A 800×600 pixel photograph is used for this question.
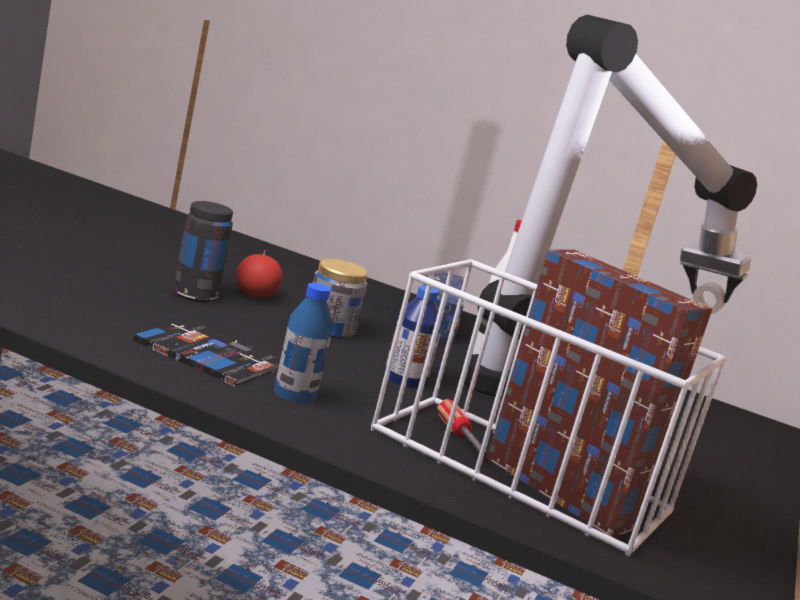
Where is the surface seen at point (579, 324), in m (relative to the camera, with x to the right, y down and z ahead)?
(0.211, 0.029, 1.237)

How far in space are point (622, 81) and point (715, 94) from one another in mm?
2986

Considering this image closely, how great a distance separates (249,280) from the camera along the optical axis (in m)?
1.700

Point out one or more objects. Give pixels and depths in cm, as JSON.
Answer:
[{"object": "jar", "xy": [343, 294], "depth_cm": 161.4}, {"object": "bottle", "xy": [305, 347], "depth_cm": 134.8}]

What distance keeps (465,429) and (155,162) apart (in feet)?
12.019

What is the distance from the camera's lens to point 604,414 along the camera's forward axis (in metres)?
1.217

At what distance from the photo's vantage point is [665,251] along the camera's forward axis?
446.7cm

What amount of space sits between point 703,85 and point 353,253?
1.642m

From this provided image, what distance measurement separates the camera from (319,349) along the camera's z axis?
1.356 meters

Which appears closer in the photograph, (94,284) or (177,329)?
(177,329)

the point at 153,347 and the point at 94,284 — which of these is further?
the point at 94,284

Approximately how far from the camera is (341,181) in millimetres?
4626

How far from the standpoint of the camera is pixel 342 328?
163.4 centimetres

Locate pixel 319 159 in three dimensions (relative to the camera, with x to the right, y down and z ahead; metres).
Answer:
(-0.353, -0.617, 4.618)

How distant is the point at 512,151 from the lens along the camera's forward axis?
4470 millimetres

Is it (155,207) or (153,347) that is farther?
(155,207)

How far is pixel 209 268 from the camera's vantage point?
5.350ft

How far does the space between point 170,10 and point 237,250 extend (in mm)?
2920
